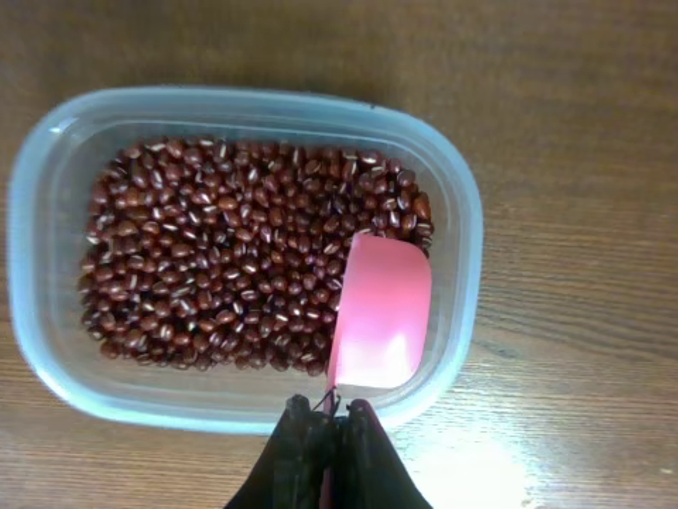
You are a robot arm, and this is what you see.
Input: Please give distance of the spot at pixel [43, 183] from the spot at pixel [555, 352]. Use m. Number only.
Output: 0.25
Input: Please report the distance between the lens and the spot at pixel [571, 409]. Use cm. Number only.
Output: 25
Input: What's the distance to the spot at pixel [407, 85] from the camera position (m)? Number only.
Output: 0.22
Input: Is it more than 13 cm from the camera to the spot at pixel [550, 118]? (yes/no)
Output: Yes
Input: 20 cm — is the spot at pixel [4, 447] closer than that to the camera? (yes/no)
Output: No
